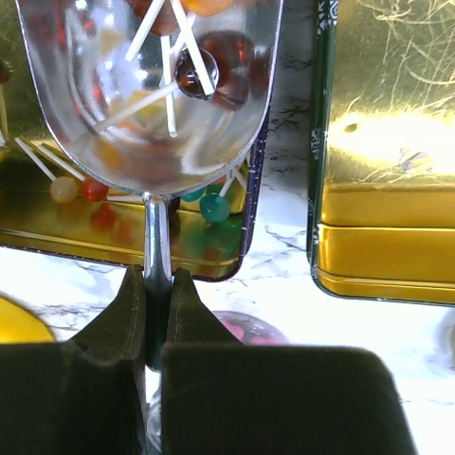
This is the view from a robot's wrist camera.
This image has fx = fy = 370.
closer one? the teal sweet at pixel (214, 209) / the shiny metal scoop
shiny metal scoop
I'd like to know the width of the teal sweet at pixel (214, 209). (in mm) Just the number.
13
